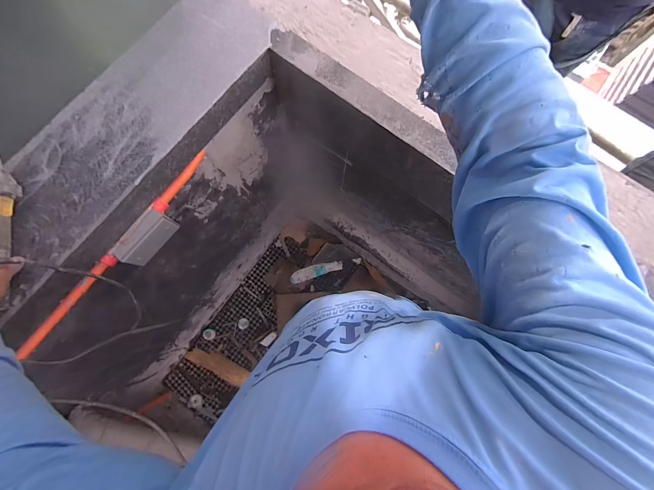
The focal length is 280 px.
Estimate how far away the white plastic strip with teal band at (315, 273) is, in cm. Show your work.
Endpoints: (289, 279), (342, 262)
Actual size ≈ 30.1 cm
Size in the image = √((342 - 289)² + (279 - 262)²) = 56 px
Depth = focal length · actual size / size in the image = 280 · 30.1 / 56 = 150.5 cm
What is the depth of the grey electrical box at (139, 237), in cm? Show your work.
Endpoints: (165, 215), (120, 262)
Actual size ≈ 13.6 cm
Size in the image = √((165 - 120)² + (262 - 215)²) = 65 px
Depth = focal length · actual size / size in the image = 280 · 13.6 / 65 = 58.6 cm
